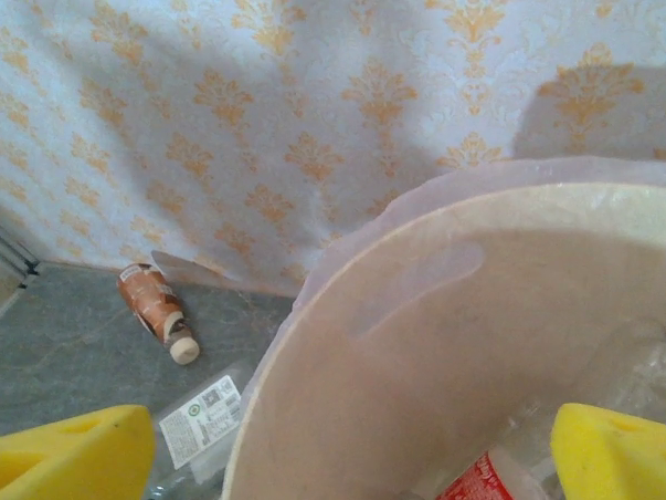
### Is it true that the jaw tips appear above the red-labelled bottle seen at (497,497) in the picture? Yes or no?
Yes.

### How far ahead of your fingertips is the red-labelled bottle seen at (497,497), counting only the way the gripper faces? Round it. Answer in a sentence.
In the gripper's forward direction, the gap from the tips to the red-labelled bottle seen at (497,497) measures 8 centimetres.

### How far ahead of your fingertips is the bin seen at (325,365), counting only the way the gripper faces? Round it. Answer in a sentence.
In the gripper's forward direction, the gap from the tips to the bin seen at (325,365) measures 9 centimetres.

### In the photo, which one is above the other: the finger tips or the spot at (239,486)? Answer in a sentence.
The finger tips appear above the spot at (239,486) in the photo.

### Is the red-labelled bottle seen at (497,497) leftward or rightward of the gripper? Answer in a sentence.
In the photo, the red-labelled bottle seen at (497,497) is found to the right of the gripper.

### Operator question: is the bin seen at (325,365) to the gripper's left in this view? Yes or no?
yes

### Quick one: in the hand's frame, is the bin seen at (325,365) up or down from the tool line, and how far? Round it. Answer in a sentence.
The TCP, moving up or down in the gripper's frame to center on the bin seen at (325,365), needs to go 6 centimetres down.

